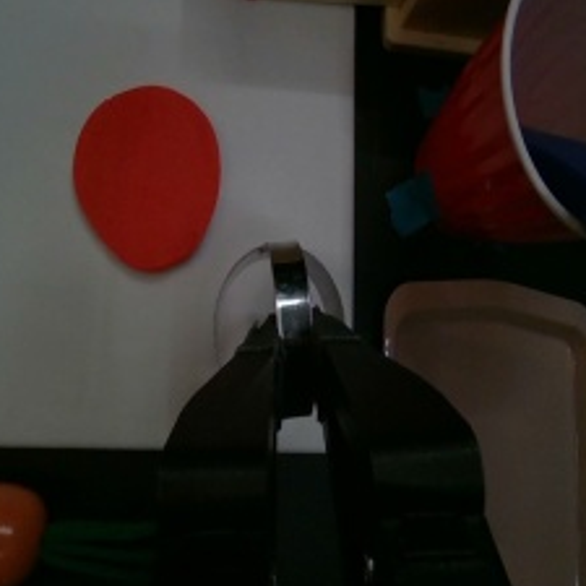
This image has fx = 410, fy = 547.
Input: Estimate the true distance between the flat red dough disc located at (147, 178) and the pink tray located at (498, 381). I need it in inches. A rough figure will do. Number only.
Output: 9
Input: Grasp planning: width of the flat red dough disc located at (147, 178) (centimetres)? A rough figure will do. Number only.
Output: 8
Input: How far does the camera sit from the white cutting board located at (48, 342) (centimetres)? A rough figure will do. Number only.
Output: 21
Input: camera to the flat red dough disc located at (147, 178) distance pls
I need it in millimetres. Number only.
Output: 218
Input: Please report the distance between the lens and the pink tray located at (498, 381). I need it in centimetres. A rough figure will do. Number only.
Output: 24
